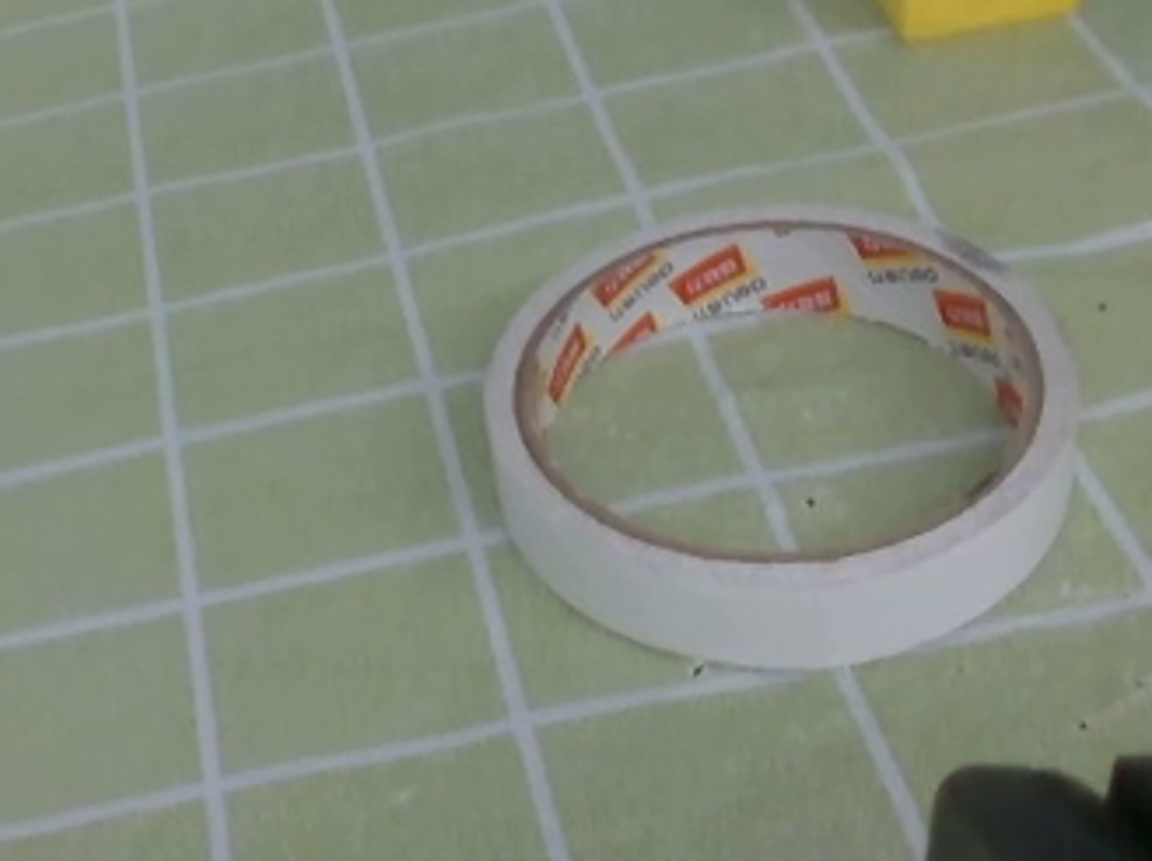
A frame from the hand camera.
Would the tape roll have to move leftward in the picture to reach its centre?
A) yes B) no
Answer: A
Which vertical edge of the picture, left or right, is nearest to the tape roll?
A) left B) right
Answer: B
